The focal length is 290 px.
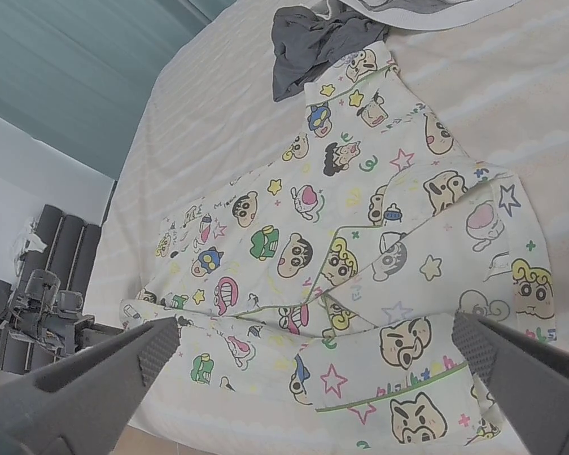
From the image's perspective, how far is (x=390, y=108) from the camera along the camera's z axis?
11.98 inches

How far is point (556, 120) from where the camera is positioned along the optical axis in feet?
0.627

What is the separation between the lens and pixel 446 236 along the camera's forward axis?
23.5 cm

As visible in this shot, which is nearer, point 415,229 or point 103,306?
point 415,229

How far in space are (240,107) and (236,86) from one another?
102 millimetres

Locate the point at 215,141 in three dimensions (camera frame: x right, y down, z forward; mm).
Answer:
(-150, -179, 600)

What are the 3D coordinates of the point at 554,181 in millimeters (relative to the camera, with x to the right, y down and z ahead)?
(230, -30, 188)

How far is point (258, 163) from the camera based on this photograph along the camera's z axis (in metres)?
0.469

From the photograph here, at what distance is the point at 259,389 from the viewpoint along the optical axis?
30.0cm

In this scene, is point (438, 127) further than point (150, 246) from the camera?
No

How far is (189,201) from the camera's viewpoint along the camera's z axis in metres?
0.574

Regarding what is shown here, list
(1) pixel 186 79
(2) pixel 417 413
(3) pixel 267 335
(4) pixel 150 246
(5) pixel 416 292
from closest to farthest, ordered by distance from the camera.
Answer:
(2) pixel 417 413 → (5) pixel 416 292 → (3) pixel 267 335 → (4) pixel 150 246 → (1) pixel 186 79

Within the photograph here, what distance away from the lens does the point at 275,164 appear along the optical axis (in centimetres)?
40.9

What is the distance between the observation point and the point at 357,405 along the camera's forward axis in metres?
0.220

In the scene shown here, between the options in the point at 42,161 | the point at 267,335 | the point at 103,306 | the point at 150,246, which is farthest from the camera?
the point at 42,161

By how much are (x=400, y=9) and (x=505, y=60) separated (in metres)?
0.176

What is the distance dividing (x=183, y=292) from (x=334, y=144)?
0.324 metres

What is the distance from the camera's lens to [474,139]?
246 mm

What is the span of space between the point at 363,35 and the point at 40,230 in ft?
7.923

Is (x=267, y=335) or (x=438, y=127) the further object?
(x=267, y=335)

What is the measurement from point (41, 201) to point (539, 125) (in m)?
2.639

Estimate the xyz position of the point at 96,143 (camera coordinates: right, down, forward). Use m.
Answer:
(-1.460, -0.593, 1.970)

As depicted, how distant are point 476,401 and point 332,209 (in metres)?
0.236
